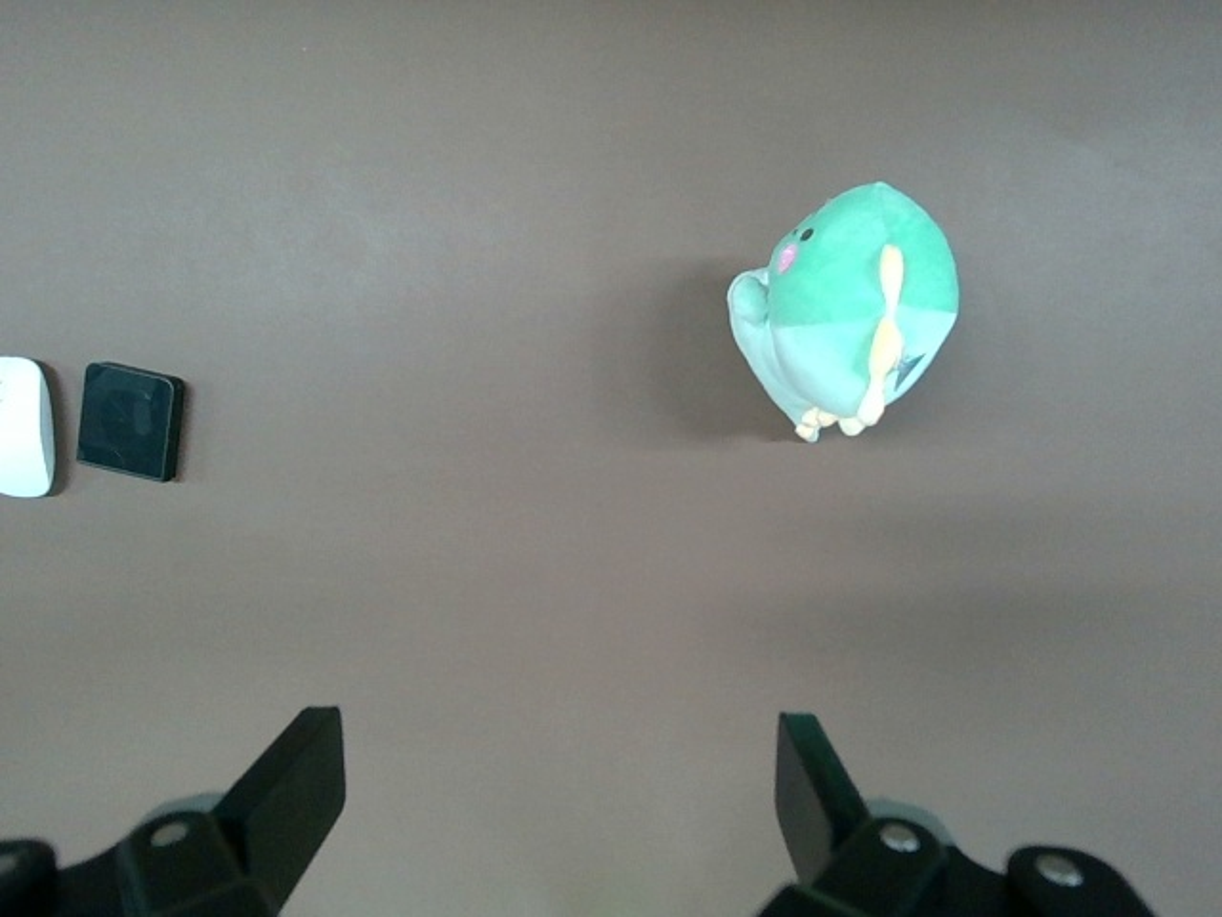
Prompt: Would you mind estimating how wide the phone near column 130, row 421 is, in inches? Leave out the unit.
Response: 3

